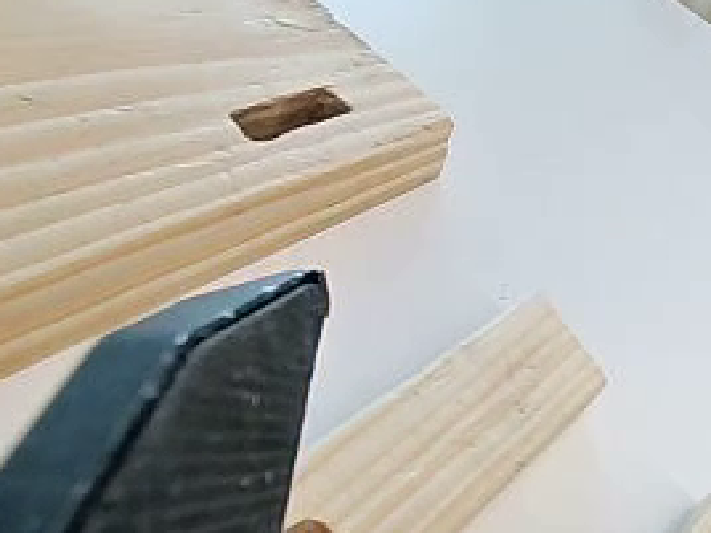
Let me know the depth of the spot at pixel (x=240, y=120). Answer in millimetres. 254
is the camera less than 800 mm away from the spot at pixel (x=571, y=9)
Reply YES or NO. YES
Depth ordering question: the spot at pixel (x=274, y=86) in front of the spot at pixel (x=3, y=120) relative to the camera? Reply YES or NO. NO
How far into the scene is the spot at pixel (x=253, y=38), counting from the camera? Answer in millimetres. 280
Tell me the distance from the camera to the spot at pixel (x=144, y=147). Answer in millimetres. 231
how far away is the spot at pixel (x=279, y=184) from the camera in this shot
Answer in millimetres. 235
